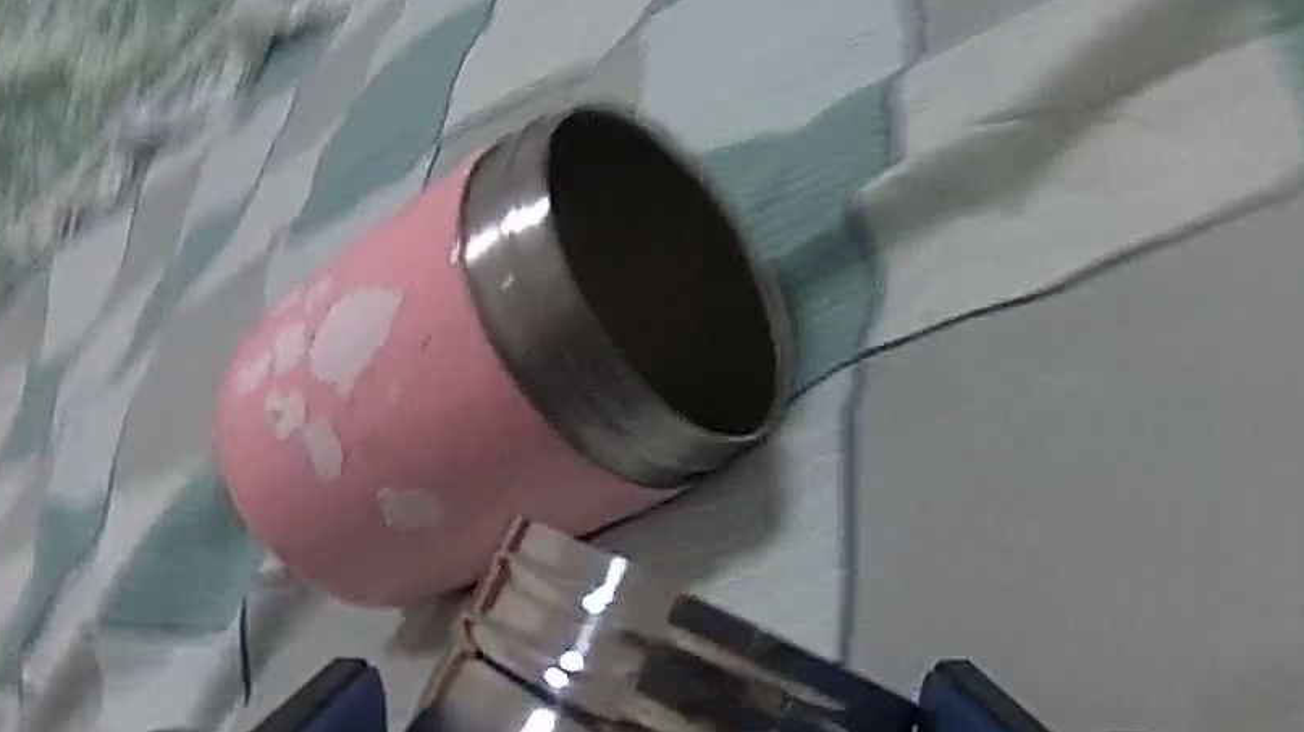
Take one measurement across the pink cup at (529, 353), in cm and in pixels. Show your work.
Real size ≈ 12.2 cm
Opposite edges: (250, 528), (734, 225)
Size in the image = √((734 - 250)² + (528 - 225)²) = 571 px
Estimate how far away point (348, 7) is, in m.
0.69
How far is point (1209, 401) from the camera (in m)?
0.17
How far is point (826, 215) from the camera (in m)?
0.26
